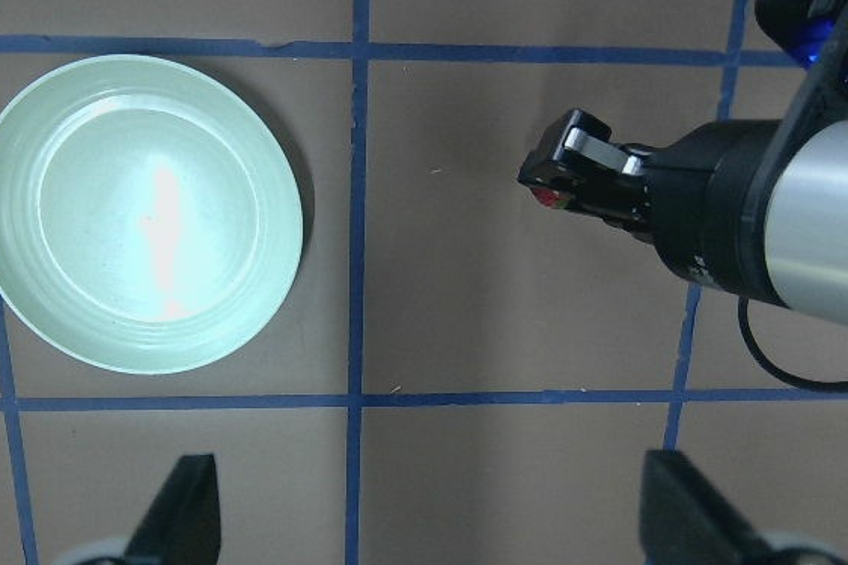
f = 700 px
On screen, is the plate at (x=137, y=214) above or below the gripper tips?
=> above
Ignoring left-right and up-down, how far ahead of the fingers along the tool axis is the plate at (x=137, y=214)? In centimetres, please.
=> 29.6
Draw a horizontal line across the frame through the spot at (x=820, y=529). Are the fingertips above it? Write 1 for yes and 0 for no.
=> 1
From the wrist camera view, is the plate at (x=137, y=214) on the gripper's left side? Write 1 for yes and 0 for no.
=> 1
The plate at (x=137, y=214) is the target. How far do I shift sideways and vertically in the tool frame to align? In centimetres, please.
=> left: 17.1, then up: 2.9
